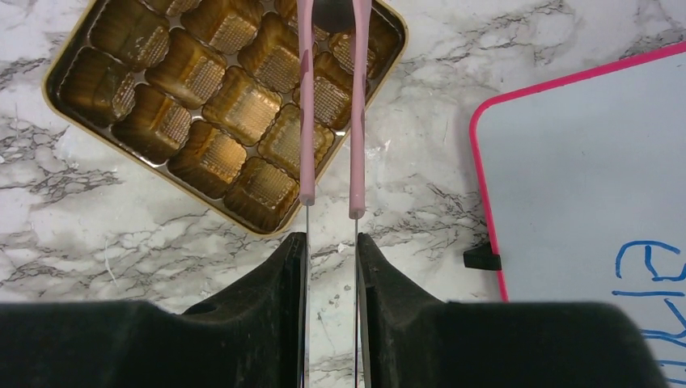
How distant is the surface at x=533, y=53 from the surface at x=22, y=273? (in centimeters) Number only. 47.0
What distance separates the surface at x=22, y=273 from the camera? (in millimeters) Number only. 282
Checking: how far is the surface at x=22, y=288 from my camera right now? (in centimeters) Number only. 28.3
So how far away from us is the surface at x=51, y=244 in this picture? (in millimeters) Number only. 282
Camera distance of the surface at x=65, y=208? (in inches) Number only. 11.0
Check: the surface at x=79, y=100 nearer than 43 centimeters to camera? Yes.
